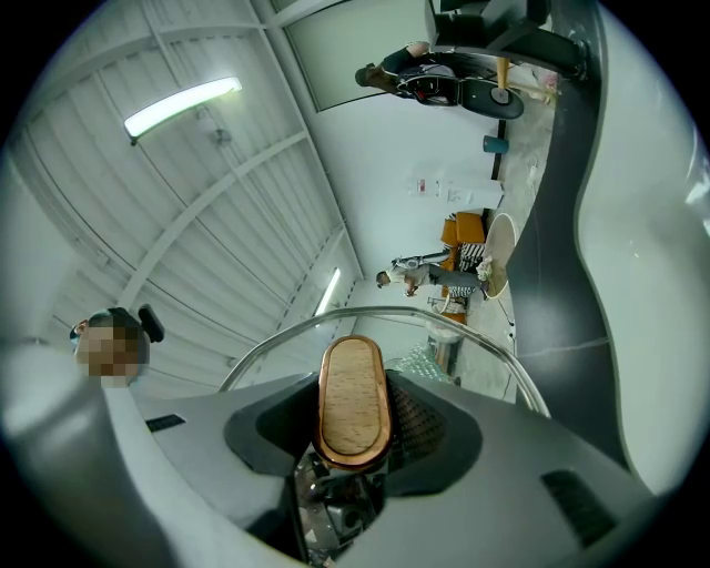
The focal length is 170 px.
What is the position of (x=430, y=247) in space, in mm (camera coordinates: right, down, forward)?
(1566, -864, 3235)

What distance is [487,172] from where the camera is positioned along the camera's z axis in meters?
1.660

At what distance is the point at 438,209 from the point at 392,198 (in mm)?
818

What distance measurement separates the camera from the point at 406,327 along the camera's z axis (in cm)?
400.7

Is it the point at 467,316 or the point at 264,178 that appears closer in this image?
the point at 264,178

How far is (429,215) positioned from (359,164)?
147.0 cm

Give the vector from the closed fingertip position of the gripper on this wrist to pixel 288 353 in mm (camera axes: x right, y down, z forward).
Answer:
(-1132, 1042, 2547)

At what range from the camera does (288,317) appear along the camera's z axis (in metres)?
2.529

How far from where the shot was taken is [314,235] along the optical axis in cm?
291.2

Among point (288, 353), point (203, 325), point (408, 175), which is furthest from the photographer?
point (288, 353)

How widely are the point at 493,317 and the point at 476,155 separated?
213.1 cm

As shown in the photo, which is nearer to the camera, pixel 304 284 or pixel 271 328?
pixel 271 328

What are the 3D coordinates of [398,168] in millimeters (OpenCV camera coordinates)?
(661, -1854, 2175)

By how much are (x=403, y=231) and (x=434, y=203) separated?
33.50 inches

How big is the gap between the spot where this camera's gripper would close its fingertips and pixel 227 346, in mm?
2263

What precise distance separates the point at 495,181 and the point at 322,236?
2.968 m

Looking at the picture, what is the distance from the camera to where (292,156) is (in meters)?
2.045

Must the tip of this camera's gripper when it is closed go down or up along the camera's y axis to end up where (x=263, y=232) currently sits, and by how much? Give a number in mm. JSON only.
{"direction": "up", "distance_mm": 795}

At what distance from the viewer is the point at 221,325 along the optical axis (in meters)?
1.580

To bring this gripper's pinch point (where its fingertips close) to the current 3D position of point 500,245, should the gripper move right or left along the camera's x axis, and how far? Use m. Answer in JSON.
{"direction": "right", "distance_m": 1.041}

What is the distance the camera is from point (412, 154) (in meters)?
1.936

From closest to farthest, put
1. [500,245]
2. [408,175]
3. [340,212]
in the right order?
1. [500,245]
2. [408,175]
3. [340,212]

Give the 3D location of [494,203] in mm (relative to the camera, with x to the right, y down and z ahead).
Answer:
(1859, -1154, 1708)

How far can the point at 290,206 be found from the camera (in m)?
2.272

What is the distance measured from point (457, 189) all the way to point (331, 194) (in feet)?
6.824

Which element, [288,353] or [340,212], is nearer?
[288,353]

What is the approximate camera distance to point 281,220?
2.176m
